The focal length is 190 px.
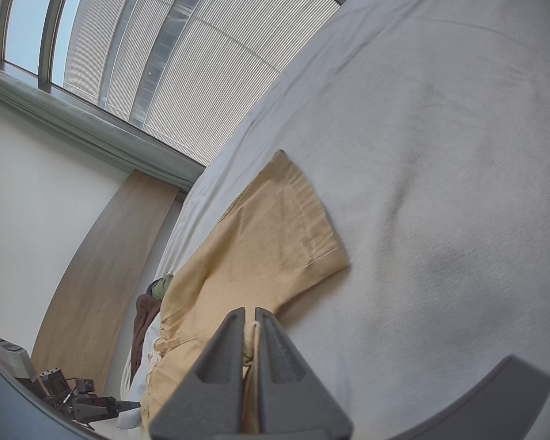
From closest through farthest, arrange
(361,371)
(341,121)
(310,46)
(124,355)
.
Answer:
1. (361,371)
2. (341,121)
3. (310,46)
4. (124,355)

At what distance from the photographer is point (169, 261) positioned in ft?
2.37

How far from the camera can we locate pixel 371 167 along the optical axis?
0.15 meters

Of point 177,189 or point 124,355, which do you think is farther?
point 177,189

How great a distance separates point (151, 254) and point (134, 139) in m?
0.78

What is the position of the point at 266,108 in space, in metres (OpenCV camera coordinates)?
(-0.020, -0.364, 0.562)

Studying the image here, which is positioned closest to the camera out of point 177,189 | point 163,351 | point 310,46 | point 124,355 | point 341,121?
point 341,121

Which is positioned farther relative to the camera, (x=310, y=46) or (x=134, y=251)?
(x=134, y=251)

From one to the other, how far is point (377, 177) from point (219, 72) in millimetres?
1238

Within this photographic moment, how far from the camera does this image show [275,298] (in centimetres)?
15.8

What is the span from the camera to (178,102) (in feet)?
3.26

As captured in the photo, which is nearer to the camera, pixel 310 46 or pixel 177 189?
pixel 310 46

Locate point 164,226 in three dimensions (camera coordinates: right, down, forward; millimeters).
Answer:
(-757, 50, 1168)

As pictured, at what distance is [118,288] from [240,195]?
0.95 meters

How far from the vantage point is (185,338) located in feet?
0.85

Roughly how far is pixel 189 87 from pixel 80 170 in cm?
99.5

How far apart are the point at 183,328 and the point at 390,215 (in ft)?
1.13

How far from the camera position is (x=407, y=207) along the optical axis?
0.364 feet

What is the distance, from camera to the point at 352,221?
0.470 ft

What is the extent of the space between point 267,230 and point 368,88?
0.709ft

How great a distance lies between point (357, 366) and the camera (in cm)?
9.2

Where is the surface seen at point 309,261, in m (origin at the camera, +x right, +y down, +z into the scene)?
(0.027, 0.032, 0.142)

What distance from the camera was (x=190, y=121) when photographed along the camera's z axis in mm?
1083
